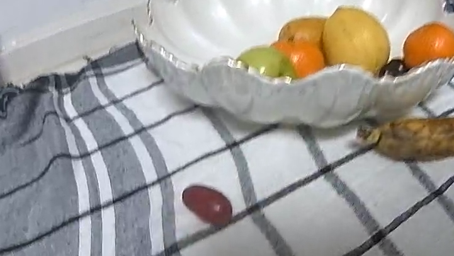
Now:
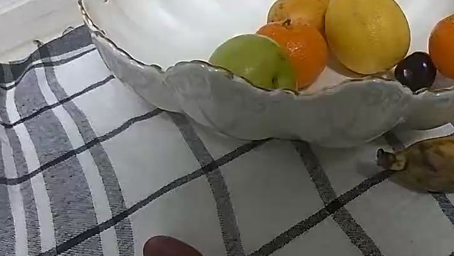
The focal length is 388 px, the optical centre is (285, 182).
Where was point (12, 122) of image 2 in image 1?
[71, 117]
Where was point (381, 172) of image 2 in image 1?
[364, 146]
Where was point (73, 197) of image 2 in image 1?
[126, 166]
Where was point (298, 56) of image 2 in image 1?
[299, 63]
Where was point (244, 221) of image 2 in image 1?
[258, 179]
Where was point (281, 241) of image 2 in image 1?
[284, 192]
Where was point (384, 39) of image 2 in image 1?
[367, 49]
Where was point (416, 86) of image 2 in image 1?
hidden
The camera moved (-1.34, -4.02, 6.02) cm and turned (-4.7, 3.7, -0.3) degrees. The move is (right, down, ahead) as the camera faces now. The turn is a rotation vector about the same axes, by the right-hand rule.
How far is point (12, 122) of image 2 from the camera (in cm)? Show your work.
Match in image 1: (71, 117)
Lens distortion: too large to triangulate
Depth: about 22.6 cm
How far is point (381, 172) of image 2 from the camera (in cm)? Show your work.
Match in image 1: (364, 146)
Lens distortion: small
With the camera's turn undone = (364, 146) rotated by (4.7, -3.7, 0.3) degrees = (339, 114)
Shift in y = 114 - 172 = -58 px
Pixels from centre = 114 - 182 = -68 px
Depth = (focal length * move down - pixels from centre * move ahead) / shift = (388 * (-4.02) - (-68) * 6.02) / (-58) = (-1559.76 - (-409.36)) / (-58) = -1150.4 / (-58) = 19.8 cm
